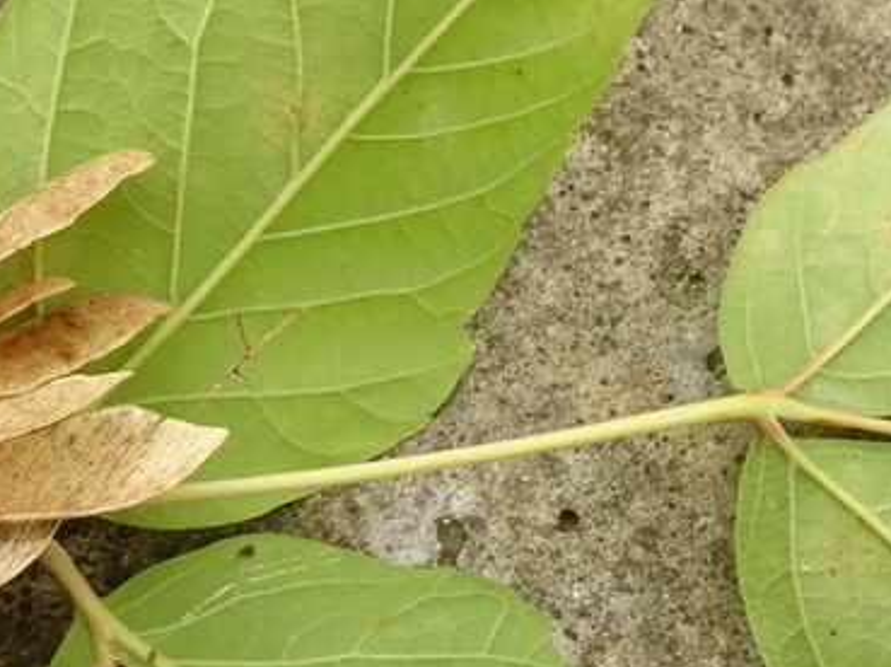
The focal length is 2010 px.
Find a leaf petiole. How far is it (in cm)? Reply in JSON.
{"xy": [479, 450], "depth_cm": 14.7}
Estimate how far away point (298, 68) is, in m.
0.135
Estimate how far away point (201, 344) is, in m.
0.139
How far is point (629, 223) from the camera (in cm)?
16.2
